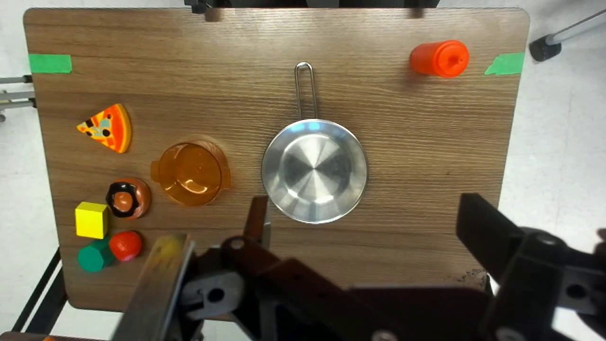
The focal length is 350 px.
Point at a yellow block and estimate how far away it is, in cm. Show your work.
Position in the image: (91, 220)
Edges: (89, 238), (93, 202)
Span in the image = sqrt((93 - 89)**2 + (238 - 202)**2) = 36 px
True span ~ 5.0 cm
Depth = focal length * true span / span in the image = 350 * 5.0 / 36 = 48.6 cm
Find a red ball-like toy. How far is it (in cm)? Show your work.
Position in the image: (126, 246)
Edges: (122, 232), (132, 259)
Span in the image = sqrt((132 - 122)**2 + (259 - 232)**2) = 29 px
True span ~ 4.1 cm
Depth = focal length * true span / span in the image = 350 * 4.1 / 29 = 49.5 cm
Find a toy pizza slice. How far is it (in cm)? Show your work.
Position in the image: (109, 128)
Edges: (97, 113), (120, 153)
Span in the image = sqrt((120 - 97)**2 + (153 - 113)**2) = 46 px
True span ~ 5.8 cm
Depth = focal length * true span / span in the image = 350 * 5.8 / 46 = 44.1 cm
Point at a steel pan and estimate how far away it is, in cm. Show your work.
Position in the image: (314, 171)
Edges: (278, 133), (367, 165)
Span in the image = sqrt((367 - 278)**2 + (165 - 133)**2) = 95 px
True span ~ 11.9 cm
Depth = focal length * true span / span in the image = 350 * 11.9 / 95 = 43.8 cm
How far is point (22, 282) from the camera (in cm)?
141.3
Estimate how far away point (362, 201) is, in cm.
47.0
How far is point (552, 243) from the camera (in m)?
0.113
